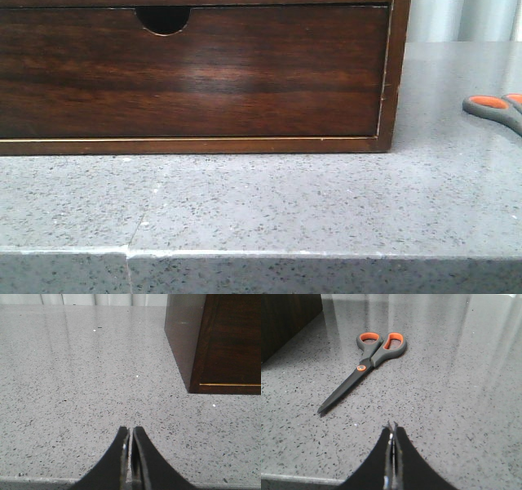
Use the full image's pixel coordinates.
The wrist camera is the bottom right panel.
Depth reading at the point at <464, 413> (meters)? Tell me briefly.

Its depth is about 0.20 m.

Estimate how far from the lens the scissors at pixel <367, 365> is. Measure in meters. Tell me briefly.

That's 0.25 m.

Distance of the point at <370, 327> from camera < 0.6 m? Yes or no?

yes

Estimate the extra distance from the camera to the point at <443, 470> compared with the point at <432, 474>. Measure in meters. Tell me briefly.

The point at <443, 470> is 0.08 m farther back.

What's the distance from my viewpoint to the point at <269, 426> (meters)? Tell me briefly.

I'd say 0.18 m.

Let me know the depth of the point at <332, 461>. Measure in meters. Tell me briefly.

It's about 0.15 m away.

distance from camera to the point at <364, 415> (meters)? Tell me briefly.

Maybe 0.19 m.

